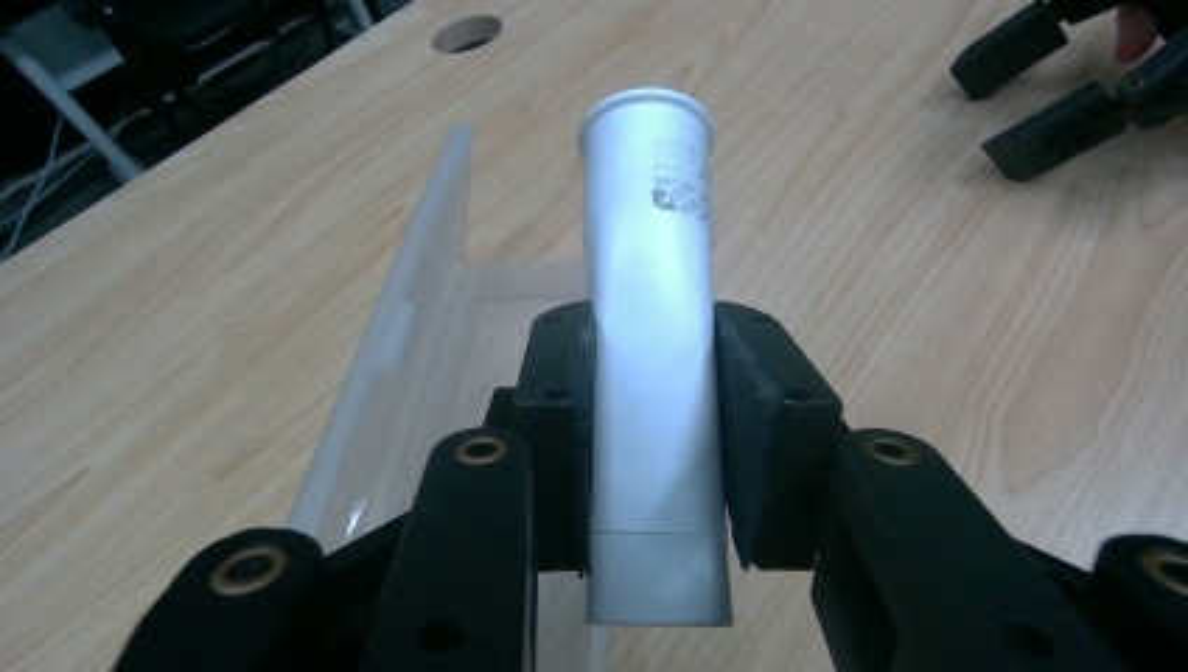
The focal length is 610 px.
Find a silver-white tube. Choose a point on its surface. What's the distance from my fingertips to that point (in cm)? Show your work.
Where the fingertips would meet: pixel (646, 376), depth ≈ 11.4 cm
Silver-white tube: pixel (651, 348), depth ≈ 9.5 cm
Forward = object depth − fingertip depth = 9.5 − 11.4 = -1.9 cm
Right of the fingertips ≈ -0.1 cm
Down from the fingertips ≈ -0.6 cm
Straight-line distance = √(forward² + right² + down²) = √((-1.9)² + (-0.1)² + (-0.6)²) = 2.0 cm
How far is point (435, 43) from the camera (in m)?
0.422
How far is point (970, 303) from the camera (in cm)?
21.9
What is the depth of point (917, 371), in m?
0.208
